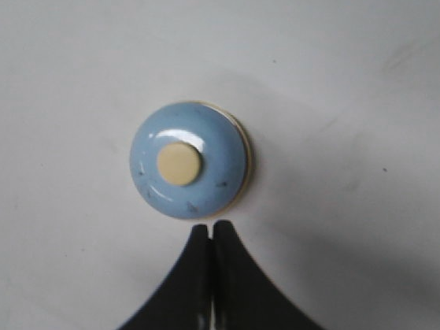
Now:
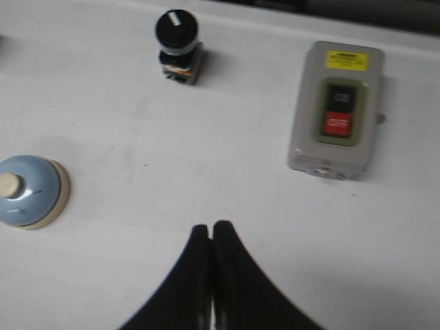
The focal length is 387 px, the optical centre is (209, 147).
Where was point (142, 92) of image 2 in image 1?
[405, 33]
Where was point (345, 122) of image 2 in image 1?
out of view
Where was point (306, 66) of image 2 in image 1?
out of view
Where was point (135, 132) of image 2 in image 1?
[377, 105]
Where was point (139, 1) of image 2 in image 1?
out of view
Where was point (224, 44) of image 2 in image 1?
out of view
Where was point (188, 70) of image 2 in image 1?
out of view
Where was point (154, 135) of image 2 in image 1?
[410, 119]
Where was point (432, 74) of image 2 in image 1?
out of view
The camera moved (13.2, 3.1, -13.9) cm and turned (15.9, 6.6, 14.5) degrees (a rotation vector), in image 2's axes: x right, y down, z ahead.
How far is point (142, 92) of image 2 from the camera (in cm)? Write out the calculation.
In image 1: (405, 33)
Lens distortion: small
Without the rotation = (405, 33) rotated by (-15.9, -6.6, -14.5) degrees = (325, 110)
Shift in x = 325 - 142 = 183 px
Pixels from centre = 325 - 209 = 116 px
Depth = (focal length * move right - pixels from centre * move ahead) / shift = (387 * 13.2 - 116 * (-13.9)) / 183 = (5108.4 - (-1612.4)) / 183 = 6720.8 / 183 = 36.7 cm
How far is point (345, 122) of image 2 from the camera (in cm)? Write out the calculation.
In image 1: out of view, so can't triangulate
Estimated depth: about 29.5 cm
